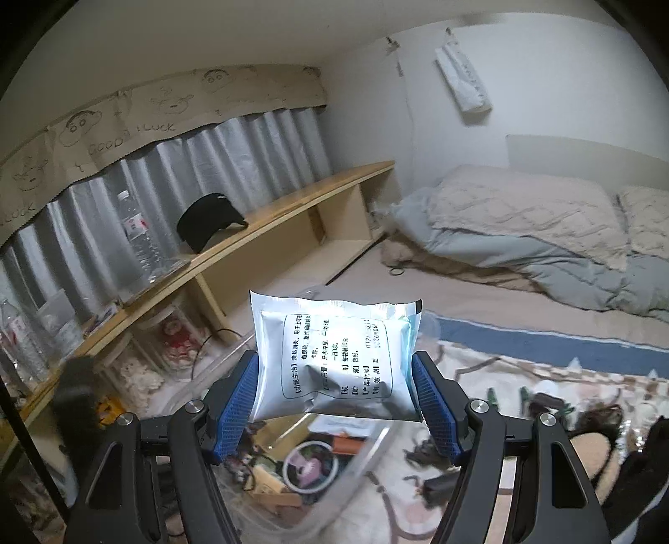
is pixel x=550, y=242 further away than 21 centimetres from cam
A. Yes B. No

A

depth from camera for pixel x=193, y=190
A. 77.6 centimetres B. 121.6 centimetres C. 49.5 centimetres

A

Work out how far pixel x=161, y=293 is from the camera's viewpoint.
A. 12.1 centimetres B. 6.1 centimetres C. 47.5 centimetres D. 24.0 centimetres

C

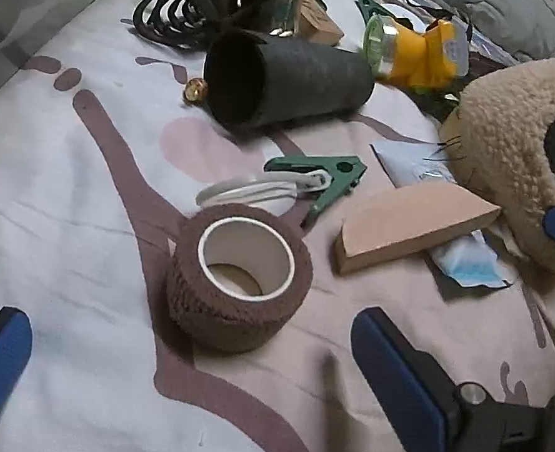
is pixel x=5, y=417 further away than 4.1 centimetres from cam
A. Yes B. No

A

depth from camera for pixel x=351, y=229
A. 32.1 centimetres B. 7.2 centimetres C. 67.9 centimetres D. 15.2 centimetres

D

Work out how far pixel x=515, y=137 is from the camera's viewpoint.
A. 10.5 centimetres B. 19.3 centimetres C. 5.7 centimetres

B

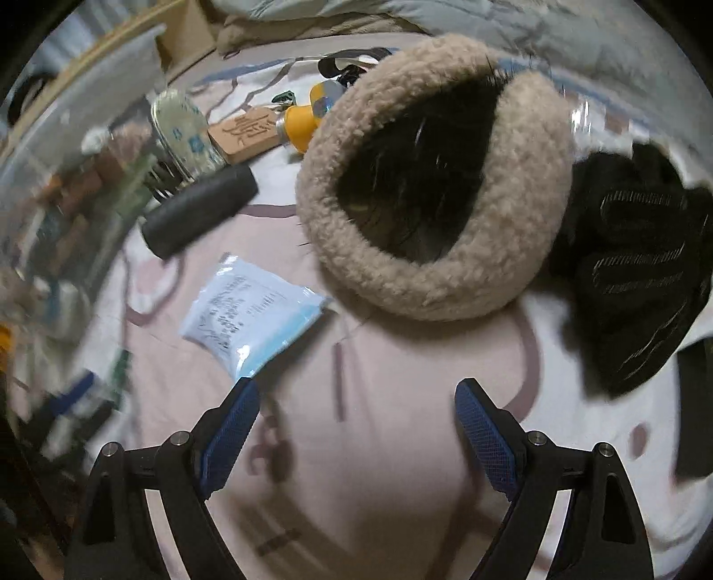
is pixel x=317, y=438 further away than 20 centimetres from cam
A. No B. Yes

A

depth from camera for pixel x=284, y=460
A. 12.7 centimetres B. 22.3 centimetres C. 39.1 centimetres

A

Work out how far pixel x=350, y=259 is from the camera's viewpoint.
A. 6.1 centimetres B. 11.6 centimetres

B

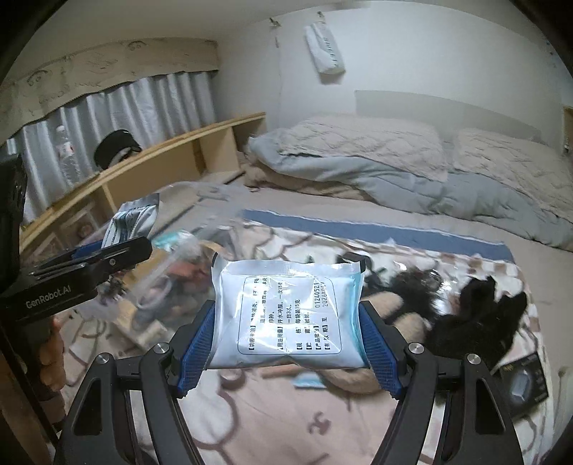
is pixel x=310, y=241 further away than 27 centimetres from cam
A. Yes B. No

A

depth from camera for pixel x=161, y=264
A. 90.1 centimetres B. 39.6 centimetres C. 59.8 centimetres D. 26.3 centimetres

D

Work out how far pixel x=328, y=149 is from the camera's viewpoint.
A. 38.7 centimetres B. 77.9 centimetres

B

